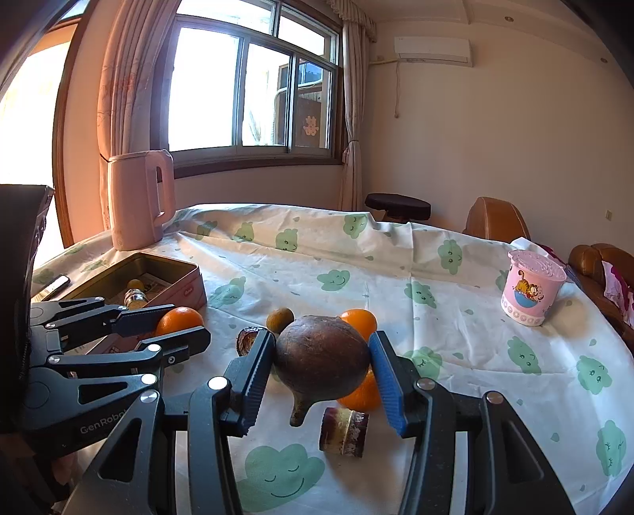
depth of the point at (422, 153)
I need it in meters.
Around 2.050 meters.
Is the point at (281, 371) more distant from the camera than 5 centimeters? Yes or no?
Yes.
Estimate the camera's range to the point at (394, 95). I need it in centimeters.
Around 193.6 centimeters.
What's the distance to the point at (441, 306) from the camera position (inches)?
Around 11.5 inches.
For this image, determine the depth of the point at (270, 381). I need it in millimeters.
Around 187 millimeters.
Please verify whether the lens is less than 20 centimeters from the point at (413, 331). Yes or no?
No.
